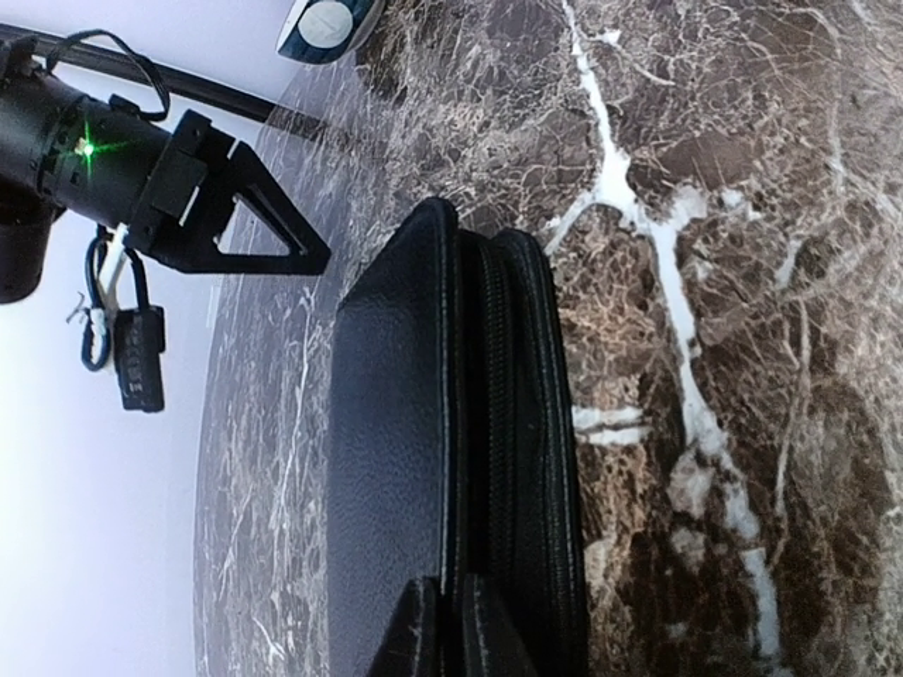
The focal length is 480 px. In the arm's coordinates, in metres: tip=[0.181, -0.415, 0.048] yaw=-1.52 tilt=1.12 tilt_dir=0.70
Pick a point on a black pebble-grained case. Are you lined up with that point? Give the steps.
Black pebble-grained case: pixel (456, 549)
Going straight down, the gripper lands at: (517, 586)
Error right in the picture ~ 0.005 m (measured parallel to the ground, though from here the point appears left of the landing spot)
Error up in the picture ~ 0.011 m
Picture right, in the arm's axes = (cos(yaw), sin(yaw)) = (cos(-1.52), sin(-1.52)) = (0.051, -0.999)
Picture up, in the arm's axes = (-sin(yaw), cos(yaw)) = (0.999, 0.051)
Move = error right * picture right + error up * picture up = 0.005 * (0.051, -0.999) + 0.011 * (0.999, 0.051) = (0.011, -0.004) m
Goal = tip + move = (0.181, -0.415) + (0.011, -0.004) = (0.192, -0.419) m
Length of the move = sqrt(0.011**2 + (-0.004)**2) = 0.012 m
Lined up (within 0.02 m)? 0.012 < 0.02, so yes
